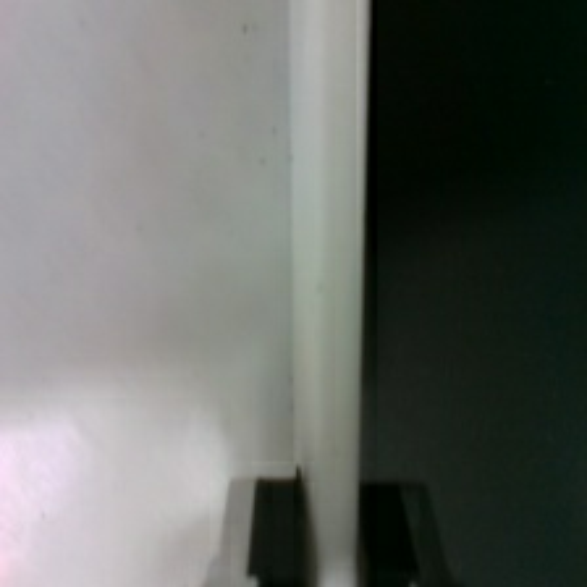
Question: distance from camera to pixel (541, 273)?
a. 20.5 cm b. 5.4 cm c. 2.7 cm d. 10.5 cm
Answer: d. 10.5 cm

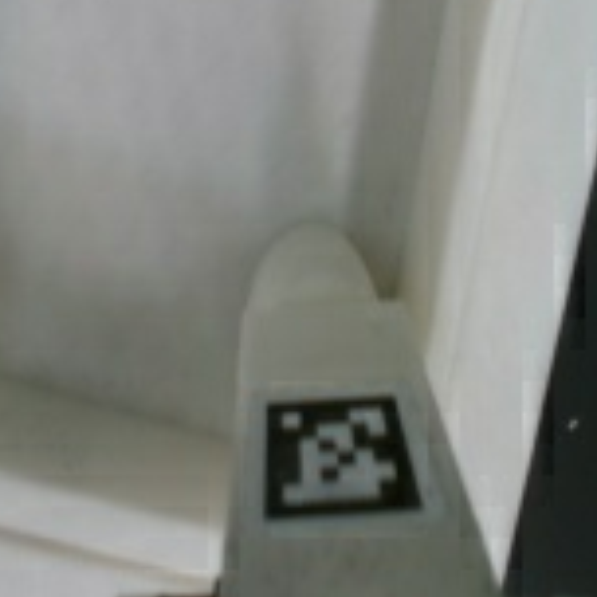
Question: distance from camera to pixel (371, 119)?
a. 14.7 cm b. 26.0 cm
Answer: a. 14.7 cm

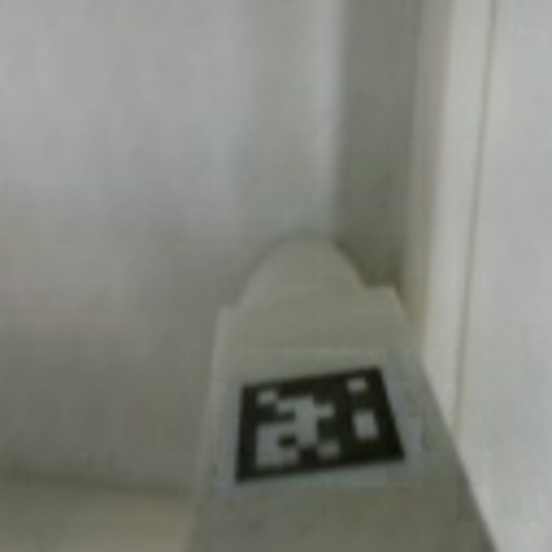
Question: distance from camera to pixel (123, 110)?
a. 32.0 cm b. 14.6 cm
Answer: b. 14.6 cm

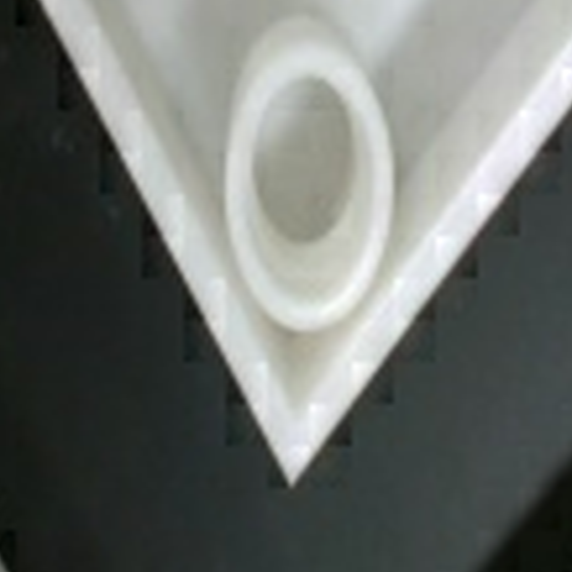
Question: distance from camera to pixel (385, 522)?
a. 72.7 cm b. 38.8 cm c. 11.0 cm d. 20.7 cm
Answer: d. 20.7 cm

